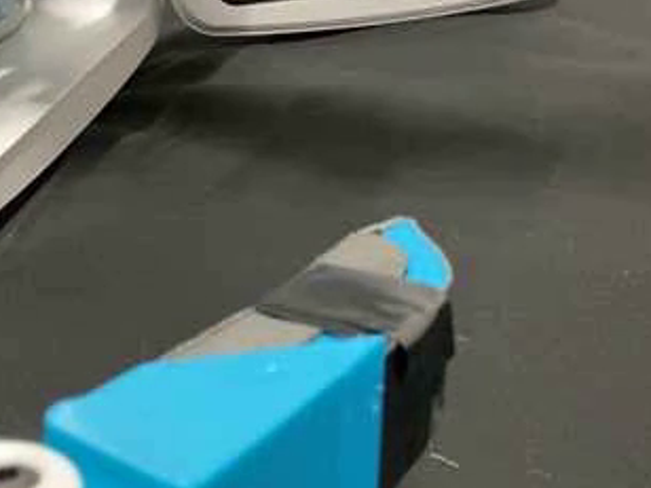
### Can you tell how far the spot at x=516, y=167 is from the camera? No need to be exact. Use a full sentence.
From where the picture was taken, the spot at x=516, y=167 is about 45 cm away.

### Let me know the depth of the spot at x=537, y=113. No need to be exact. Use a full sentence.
From the viewpoint of this photo, the spot at x=537, y=113 is 50 cm away.

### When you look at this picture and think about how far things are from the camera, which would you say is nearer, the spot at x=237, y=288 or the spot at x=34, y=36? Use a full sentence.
Of the two, the spot at x=237, y=288 and the spot at x=34, y=36, the one nearest the camera is the spot at x=237, y=288.

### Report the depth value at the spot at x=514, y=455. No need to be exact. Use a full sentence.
The distance from the camera to the spot at x=514, y=455 is 30 cm.

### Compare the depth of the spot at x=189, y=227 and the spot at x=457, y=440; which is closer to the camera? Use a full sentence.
Between the spot at x=189, y=227 and the spot at x=457, y=440, the lens is nearest to the spot at x=457, y=440.

